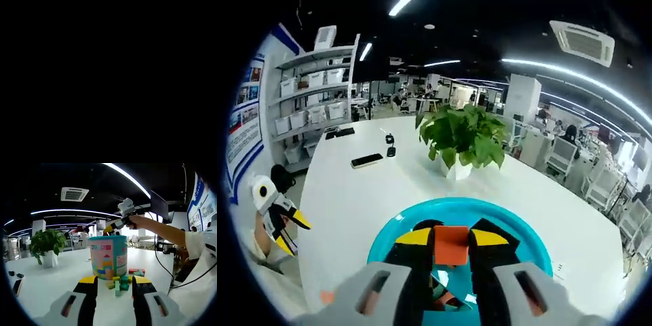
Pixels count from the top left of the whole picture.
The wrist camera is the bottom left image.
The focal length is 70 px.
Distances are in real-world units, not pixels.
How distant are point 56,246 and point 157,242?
119.9 centimetres

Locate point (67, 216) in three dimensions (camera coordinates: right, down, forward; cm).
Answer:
(-374.3, -236.3, 463.3)

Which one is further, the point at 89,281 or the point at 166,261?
the point at 166,261

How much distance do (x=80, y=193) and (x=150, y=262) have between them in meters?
2.719

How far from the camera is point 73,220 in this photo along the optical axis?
19.259 feet

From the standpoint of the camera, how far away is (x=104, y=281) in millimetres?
301

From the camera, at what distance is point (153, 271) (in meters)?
0.349

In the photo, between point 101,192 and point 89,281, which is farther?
point 101,192

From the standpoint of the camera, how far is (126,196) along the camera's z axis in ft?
9.467

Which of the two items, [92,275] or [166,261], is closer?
[92,275]

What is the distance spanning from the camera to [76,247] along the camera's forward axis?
291.8cm

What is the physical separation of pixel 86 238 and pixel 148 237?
153.40 inches

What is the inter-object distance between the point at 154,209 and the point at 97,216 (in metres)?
5.659

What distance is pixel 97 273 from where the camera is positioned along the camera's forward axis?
32.4cm

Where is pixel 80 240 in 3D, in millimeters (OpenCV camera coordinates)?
(-1474, -252, 3044)

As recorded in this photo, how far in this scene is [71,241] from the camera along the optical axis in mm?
2417

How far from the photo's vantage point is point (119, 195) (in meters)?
2.873

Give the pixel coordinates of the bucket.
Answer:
[108,257]
